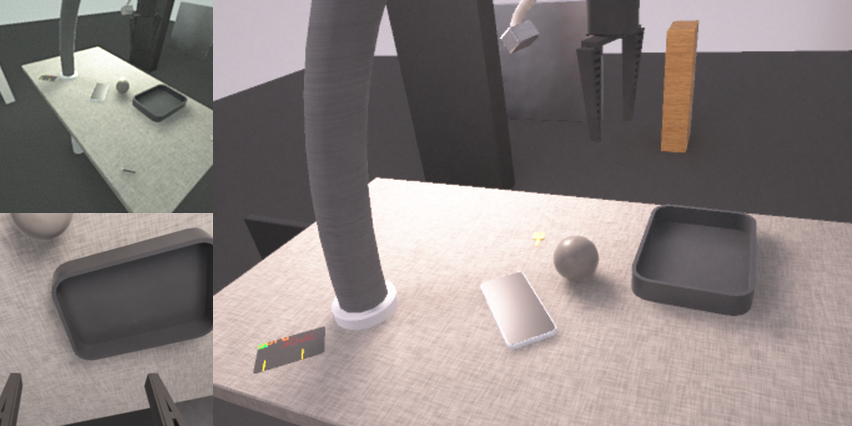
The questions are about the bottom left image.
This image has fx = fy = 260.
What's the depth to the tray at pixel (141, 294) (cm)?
The tray at pixel (141, 294) sits about 38.8 centimeters away.
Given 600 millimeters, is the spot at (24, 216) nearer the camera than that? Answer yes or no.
yes
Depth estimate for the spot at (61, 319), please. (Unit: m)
0.359 meters from the camera.
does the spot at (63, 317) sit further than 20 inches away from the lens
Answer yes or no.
no
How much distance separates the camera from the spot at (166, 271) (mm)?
Its depth is about 370 millimeters.
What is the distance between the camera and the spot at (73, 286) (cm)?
Looks like 36.5 centimeters.
